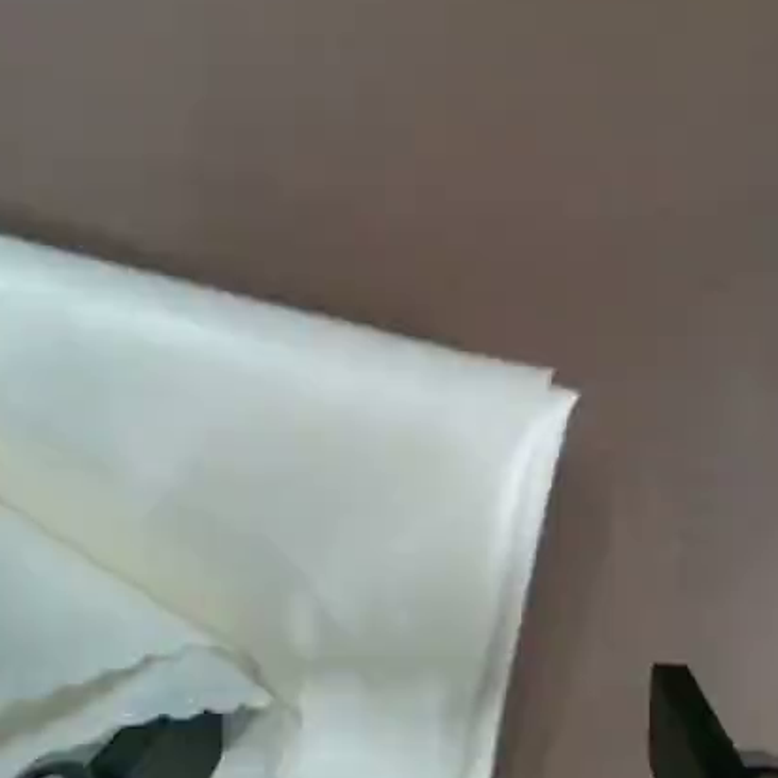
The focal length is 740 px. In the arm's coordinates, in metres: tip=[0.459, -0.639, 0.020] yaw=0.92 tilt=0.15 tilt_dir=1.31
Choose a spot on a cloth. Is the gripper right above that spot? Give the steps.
Cloth: pixel (269, 510)
Where the gripper would land: (440, 674)
Offset right in the picture ~ -0.034 m
Offset up in the picture ~ 0.036 m
Picture right, in the arm's axes = (cos(yaw), sin(yaw)) = (cos(0.92), sin(0.92)) = (0.606, 0.796)
Picture up, in the arm's axes = (-sin(yaw), cos(yaw)) = (-0.796, 0.606)
Move = offset right * picture right + offset up * picture up = -0.034 * (0.606, 0.796) + 0.036 * (-0.796, 0.606) = (-0.049, -0.005) m
New position = tip + move = (0.459, -0.639) + (-0.049, -0.005) = (0.410, -0.644) m
Length of the move = sqrt((-0.049)**2 + (-0.005)**2) = 0.049 m
Lined up (within 0.02 m)? 0.049 >= 0.02, so no
